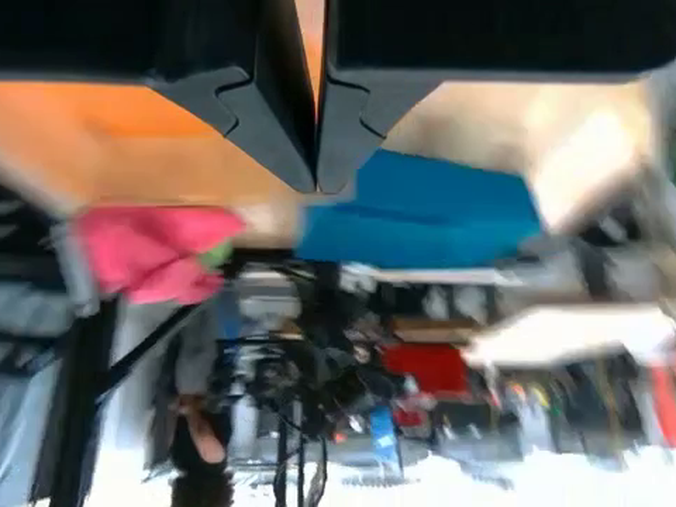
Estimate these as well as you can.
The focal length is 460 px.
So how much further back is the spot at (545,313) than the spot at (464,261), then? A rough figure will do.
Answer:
32 in
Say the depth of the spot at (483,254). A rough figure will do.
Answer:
24 in
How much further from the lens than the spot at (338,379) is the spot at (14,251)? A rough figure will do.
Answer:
6 in
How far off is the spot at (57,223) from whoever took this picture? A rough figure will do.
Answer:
26 in
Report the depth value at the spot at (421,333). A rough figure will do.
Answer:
72 in
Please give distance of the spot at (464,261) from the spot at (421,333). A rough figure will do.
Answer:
49 in
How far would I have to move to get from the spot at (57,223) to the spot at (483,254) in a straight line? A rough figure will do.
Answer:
24 in
